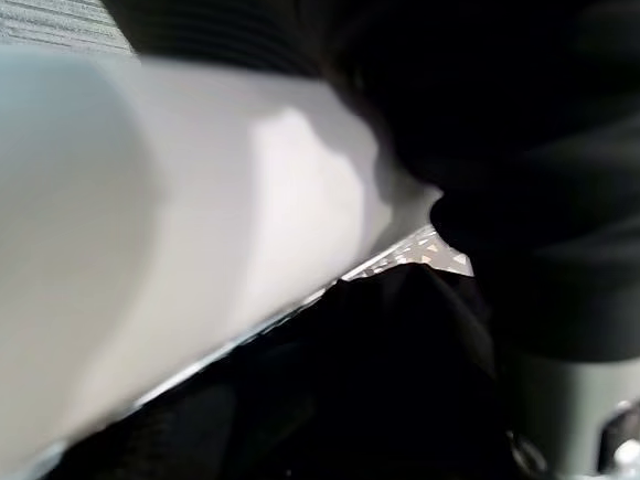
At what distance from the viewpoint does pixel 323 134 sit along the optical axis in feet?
0.221

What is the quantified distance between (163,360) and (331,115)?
0.188 feet

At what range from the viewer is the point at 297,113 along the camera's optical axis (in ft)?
0.209

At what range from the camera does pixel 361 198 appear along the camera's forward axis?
0.083m

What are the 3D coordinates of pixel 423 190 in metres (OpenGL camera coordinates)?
(0.029, 0.014, -0.097)

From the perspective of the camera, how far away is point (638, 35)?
0.142 ft

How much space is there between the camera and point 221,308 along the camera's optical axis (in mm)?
70

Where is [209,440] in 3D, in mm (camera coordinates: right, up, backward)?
(-28, -51, -85)

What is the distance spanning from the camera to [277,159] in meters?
0.063

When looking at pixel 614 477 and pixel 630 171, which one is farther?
pixel 614 477

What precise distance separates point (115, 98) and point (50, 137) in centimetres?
1.1

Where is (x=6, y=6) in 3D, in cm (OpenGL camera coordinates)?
(-48.9, 36.4, -55.2)

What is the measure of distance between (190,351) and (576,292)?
0.072 meters

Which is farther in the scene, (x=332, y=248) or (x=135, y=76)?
(x=332, y=248)

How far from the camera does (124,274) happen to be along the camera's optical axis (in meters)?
0.057

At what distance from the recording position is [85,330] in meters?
0.057

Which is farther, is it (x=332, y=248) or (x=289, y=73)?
(x=332, y=248)

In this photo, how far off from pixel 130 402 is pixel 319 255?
0.050m

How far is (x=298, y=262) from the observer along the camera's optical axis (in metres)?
0.082
